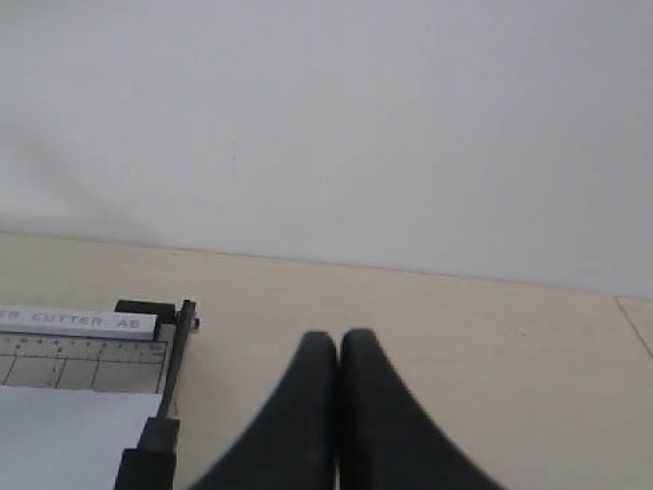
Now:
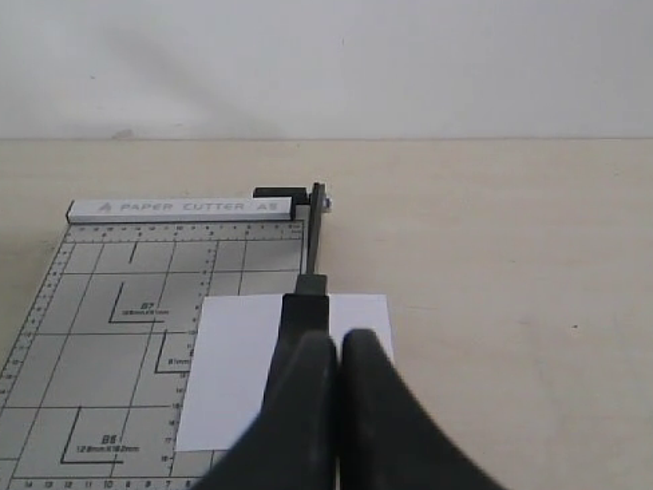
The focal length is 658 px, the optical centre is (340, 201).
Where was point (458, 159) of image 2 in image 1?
[337, 286]
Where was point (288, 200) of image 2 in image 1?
[152, 317]
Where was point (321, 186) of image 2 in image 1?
[192, 305]
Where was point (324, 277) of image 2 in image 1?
[177, 423]
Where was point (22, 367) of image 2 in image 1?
out of view
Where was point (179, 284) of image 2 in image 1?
[11, 408]
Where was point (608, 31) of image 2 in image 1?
[484, 181]
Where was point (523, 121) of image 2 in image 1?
[403, 254]
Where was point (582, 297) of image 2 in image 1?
hidden
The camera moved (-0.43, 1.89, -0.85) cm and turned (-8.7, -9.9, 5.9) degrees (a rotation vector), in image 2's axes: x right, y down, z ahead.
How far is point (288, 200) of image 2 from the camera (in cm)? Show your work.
Same point in image 1: (152, 317)
Lens distortion: small
With the camera's turn undone = (152, 317) rotated by (8.7, 9.9, -5.9) degrees = (279, 226)
Shift in y = 226 − 200 = 26 px
Pixels from centre = 226 − 201 = 25 px
Depth = (focal length × move down − pixels from centre × move ahead) ÷ shift = (658 × 1.89 − 25 × (-0.85)) ÷ 26 = (1243.62 − (-21.25)) ÷ 26 = 1264.87 ÷ 26 = 48.6 cm
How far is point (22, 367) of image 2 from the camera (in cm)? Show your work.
Same point in image 1: out of view, so can't triangulate
Estimated depth ≈ 39.0 cm
